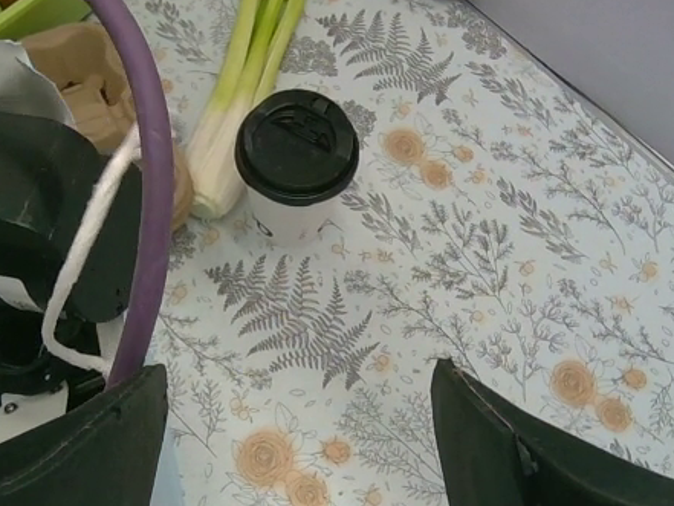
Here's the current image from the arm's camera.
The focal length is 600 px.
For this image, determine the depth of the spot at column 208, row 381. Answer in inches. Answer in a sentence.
Looking through the camera, the spot at column 208, row 381 is about 18.4 inches away.

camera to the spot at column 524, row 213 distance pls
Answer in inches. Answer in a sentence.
As far as I can tell, the spot at column 524, row 213 is 22.5 inches from the camera.

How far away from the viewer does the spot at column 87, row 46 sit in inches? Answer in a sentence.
The estimated depth of the spot at column 87, row 46 from the camera is 20.3 inches.

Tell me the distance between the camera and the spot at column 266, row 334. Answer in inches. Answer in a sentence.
The spot at column 266, row 334 has a depth from the camera of 19.3 inches.

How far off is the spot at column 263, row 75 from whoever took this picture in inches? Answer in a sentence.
In this image, the depth of the spot at column 263, row 75 is roughly 22.4 inches.

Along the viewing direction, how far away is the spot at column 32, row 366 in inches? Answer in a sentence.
Measured from the camera, the spot at column 32, row 366 is 9.9 inches away.

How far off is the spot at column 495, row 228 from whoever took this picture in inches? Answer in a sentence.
Seen from the camera, the spot at column 495, row 228 lies at a depth of 22.1 inches.

